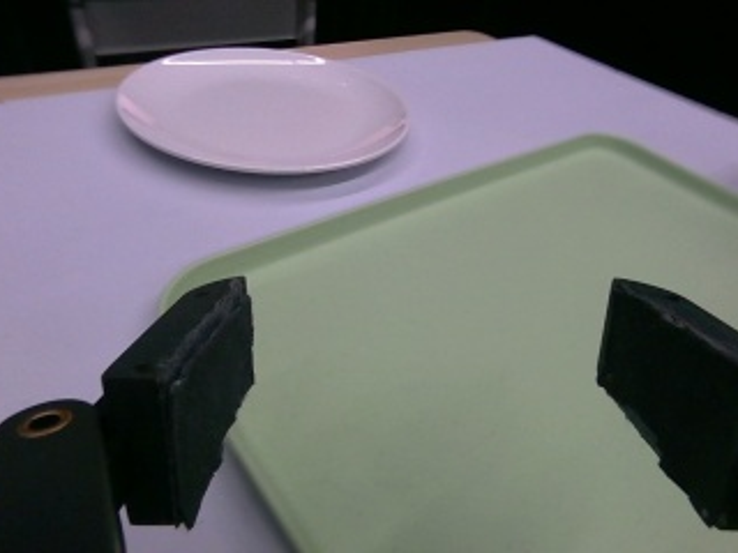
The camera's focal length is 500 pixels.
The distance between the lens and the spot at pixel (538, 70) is 22 inches.
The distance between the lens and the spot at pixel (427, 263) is 11 inches.
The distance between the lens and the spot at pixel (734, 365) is 3 inches.
